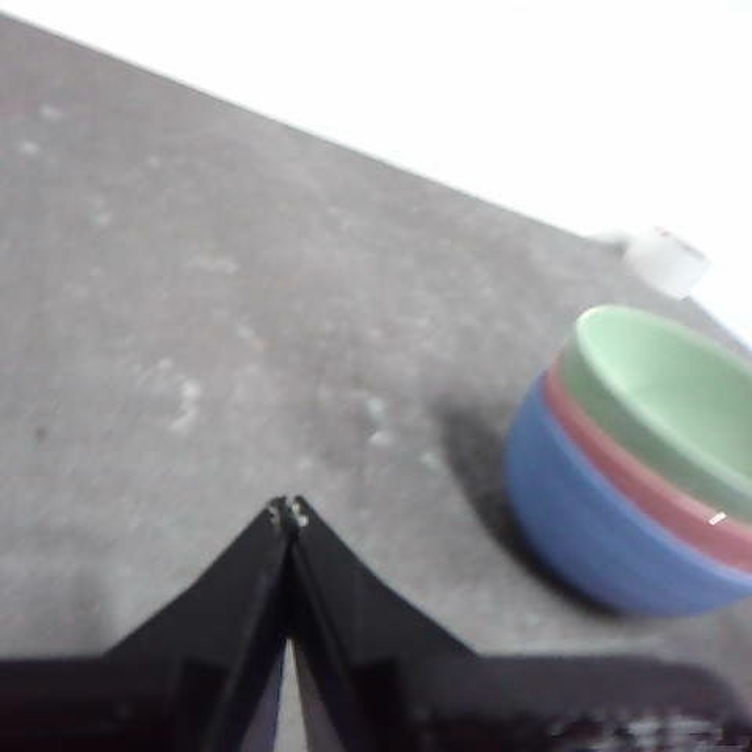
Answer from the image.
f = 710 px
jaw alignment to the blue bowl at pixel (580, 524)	0.14 metres right, 0.11 metres down
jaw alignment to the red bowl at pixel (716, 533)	0.18 metres right, 0.09 metres down
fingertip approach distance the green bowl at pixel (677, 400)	0.27 metres
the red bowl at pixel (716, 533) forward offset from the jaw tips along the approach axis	0.14 metres
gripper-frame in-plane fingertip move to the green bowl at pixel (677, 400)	0.22 metres right, 0.08 metres down
